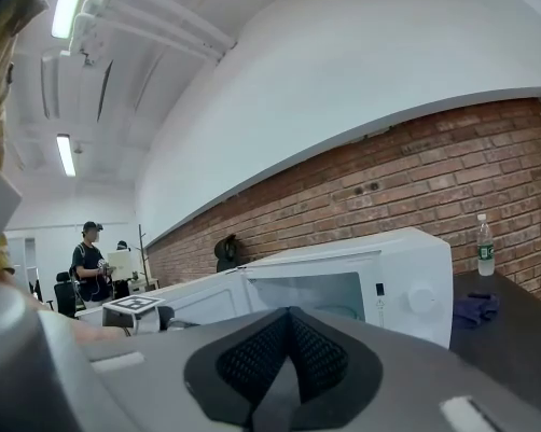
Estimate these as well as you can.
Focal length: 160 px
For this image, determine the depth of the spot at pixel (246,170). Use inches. 37.0 in, roughly.
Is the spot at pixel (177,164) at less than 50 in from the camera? no
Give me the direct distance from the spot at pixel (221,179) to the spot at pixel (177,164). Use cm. Approximately 90.7 cm.
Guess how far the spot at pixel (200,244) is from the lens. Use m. The spot at pixel (200,244) sits about 1.550 m away.
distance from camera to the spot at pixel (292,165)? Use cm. Maybe 84.5 cm.
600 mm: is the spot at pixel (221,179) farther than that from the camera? yes
